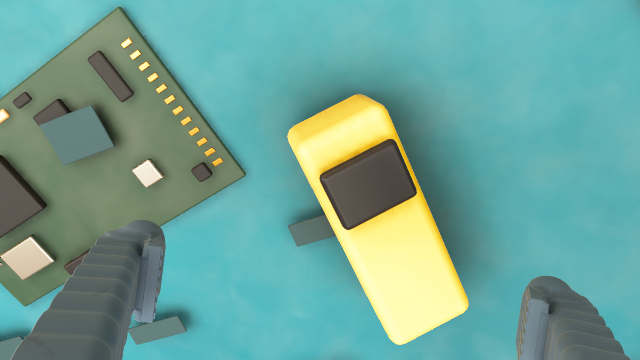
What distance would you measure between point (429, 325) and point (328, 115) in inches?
6.10

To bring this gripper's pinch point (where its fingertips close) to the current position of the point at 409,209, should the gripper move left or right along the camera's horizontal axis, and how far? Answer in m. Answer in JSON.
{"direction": "right", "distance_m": 0.045}

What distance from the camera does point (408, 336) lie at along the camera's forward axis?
361mm

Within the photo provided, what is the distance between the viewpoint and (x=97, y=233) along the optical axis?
1.389 feet

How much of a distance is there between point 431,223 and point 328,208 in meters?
0.07

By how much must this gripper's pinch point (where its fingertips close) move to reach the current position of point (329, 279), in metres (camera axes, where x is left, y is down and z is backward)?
(0.003, 0.018, -0.129)

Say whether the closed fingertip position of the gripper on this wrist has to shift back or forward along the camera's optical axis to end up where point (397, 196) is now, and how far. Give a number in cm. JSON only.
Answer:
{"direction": "forward", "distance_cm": 2.4}

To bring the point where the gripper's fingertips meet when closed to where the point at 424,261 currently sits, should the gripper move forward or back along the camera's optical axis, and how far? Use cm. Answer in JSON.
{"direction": "forward", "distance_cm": 4.9}

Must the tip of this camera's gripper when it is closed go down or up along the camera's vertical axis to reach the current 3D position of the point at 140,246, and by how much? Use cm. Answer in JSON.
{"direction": "up", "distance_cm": 2.7}

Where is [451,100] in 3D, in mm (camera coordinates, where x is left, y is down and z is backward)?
(-87, -52, -358)

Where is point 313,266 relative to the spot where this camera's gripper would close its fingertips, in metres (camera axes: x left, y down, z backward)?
(0.016, 0.007, -0.125)

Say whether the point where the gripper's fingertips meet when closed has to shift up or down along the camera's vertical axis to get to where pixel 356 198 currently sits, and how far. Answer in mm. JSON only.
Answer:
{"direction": "up", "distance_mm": 49}

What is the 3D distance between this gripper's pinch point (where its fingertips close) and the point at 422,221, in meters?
0.07

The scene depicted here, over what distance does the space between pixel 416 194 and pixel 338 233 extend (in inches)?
2.11

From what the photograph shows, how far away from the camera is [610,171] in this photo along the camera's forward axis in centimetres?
36.8

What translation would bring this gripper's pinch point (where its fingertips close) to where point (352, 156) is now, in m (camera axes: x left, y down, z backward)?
(-0.009, -0.074, -0.020)

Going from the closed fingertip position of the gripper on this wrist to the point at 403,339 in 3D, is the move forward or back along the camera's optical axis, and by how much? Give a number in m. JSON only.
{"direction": "forward", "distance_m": 0.064}

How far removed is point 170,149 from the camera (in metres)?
0.39

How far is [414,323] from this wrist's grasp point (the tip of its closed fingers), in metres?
0.09

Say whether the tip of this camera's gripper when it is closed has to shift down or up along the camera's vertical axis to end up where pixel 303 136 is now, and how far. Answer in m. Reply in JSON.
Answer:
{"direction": "up", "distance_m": 0.086}
